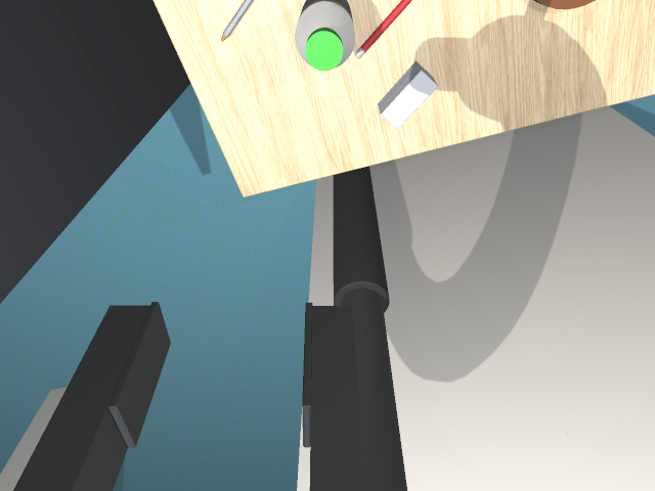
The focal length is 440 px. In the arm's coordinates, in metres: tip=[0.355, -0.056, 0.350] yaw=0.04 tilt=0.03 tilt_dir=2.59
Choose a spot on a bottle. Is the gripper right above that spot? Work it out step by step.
Bottle: pixel (324, 35)
Spot straight below the gripper: (304, 36)
Offset right in the picture ~ 0.017 m
Offset up in the picture ~ 0.007 m
Picture right, in the arm's axes = (cos(yaw), sin(yaw)) = (cos(0.04), sin(0.04)) = (0.999, 0.040)
Picture up, in the arm's axes = (-sin(yaw), cos(yaw)) = (-0.040, 0.999)
Move = offset right * picture right + offset up * picture up = 0.017 * (0.999, 0.040) + 0.007 * (-0.040, 0.999) = (0.017, 0.008) m
Target = tip + move = (0.355, -0.056) + (0.017, 0.008) = (0.372, -0.048) m
Distance to move = sqrt(0.017**2 + 0.008**2) = 0.019 m
Lined up (within 0.02 m)? 0.019 < 0.02, so yes
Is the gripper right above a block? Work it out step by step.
Block: pixel (406, 95)
Spot straight below the gripper: (304, 36)
Offset right in the picture ~ 0.107 m
Offset up in the picture ~ -0.075 m
Picture right, in the arm's axes = (cos(yaw), sin(yaw)) = (cos(0.04), sin(0.04)) = (0.999, 0.040)
Picture up, in the arm's axes = (-sin(yaw), cos(yaw)) = (-0.040, 0.999)
Move = offset right * picture right + offset up * picture up = 0.107 * (0.999, 0.040) + (-0.075) * (-0.040, 0.999) = (0.110, -0.071) m
Target = tip + move = (0.355, -0.056) + (0.110, -0.071) = (0.465, -0.127) m
Distance to move = sqrt(0.110**2 + (-0.071)**2) = 0.131 m
Lined up (within 0.02 m)? 0.131 >= 0.02, so no
